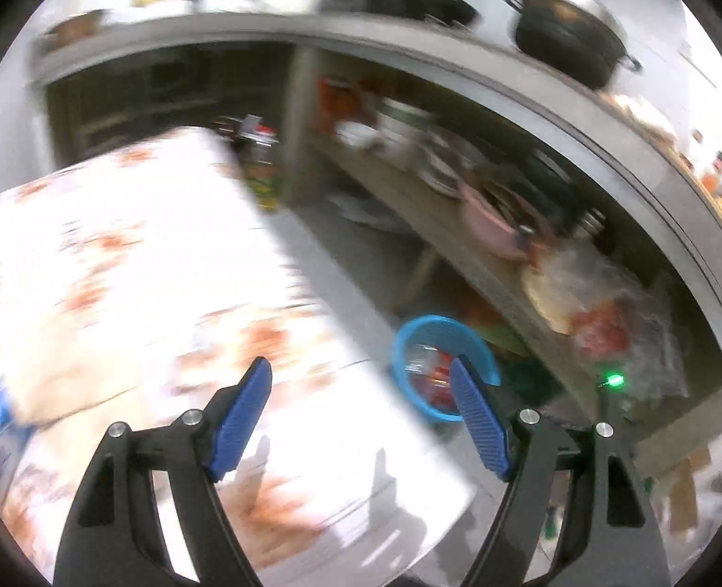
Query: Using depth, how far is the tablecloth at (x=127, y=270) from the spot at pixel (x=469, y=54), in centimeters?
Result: 57.8 centimeters
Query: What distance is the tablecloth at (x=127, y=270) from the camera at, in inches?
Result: 9.0 inches
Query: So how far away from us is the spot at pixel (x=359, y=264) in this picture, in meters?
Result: 1.026 meters
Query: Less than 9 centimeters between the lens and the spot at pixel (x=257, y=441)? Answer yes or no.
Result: No
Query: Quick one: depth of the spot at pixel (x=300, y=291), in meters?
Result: 0.276 meters
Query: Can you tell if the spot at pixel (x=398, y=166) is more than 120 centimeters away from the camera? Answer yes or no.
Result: No
